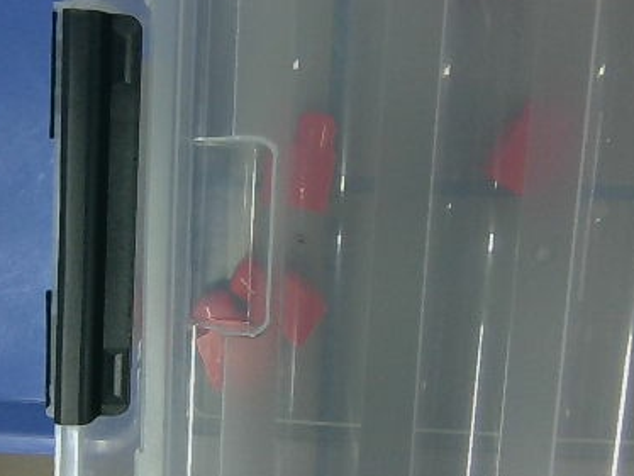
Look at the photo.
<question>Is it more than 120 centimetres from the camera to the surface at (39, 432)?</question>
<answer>Nope.</answer>
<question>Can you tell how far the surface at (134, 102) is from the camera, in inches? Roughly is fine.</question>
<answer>Roughly 12 inches.</answer>
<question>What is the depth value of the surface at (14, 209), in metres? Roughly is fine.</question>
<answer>Roughly 0.49 metres.</answer>
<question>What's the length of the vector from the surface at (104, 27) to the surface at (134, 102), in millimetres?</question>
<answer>Roughly 32 millimetres.</answer>
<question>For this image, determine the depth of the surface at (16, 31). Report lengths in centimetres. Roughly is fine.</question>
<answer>Roughly 47 centimetres.</answer>
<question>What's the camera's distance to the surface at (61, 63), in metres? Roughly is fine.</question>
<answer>Roughly 0.30 metres.</answer>
